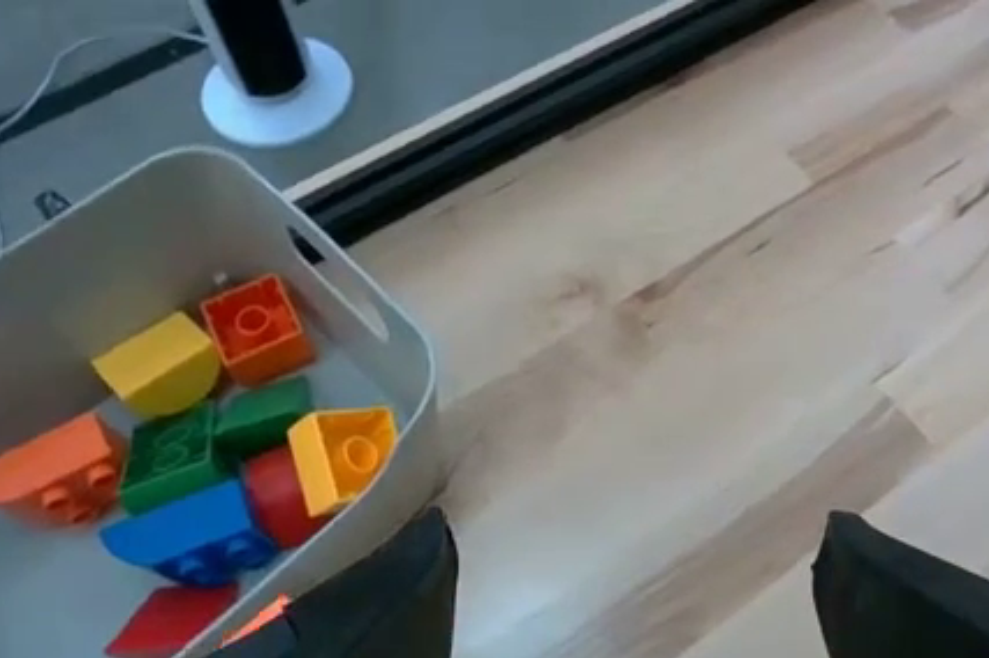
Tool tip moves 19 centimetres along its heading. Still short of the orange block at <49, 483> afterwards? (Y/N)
N
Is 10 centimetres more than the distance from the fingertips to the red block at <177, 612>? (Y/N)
N
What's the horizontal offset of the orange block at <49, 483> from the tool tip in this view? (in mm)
188 millimetres to the left, approximately.
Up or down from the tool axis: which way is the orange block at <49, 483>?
The gripper should go down.
